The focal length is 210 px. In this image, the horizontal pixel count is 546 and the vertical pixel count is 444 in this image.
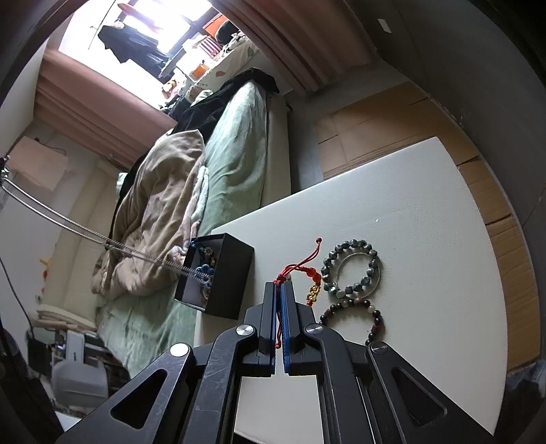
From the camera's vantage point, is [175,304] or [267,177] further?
[267,177]

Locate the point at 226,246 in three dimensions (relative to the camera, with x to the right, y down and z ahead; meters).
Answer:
(-0.068, 0.016, 0.282)

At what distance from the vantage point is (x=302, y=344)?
7.6 cm

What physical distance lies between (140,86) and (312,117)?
183.0 centimetres

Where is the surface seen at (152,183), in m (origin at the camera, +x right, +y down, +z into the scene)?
(-0.429, -0.177, 0.627)

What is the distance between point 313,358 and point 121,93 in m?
2.101

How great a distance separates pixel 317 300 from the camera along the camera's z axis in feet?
0.729

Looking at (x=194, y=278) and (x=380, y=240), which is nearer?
(x=380, y=240)

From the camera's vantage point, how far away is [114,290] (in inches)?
32.56

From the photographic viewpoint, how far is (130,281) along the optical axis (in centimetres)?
59.5

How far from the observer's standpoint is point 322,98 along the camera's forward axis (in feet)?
3.880

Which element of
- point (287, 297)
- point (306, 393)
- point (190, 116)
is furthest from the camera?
point (190, 116)

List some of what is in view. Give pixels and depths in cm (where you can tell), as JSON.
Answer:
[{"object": "grey bead bracelet", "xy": [351, 266]}, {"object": "white table", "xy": [410, 211], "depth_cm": 18.8}, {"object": "dark bead bracelet", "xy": [355, 316]}, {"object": "chain", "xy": [102, 239]}, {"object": "box", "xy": [224, 273], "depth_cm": 27.5}, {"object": "red cord bracelet", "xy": [300, 267]}]

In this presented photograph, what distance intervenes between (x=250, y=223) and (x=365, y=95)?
1127 millimetres

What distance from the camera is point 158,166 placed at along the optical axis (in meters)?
0.601

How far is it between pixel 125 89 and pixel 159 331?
6.323ft

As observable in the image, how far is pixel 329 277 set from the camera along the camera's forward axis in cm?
22.4

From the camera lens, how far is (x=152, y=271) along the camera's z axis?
44.1cm
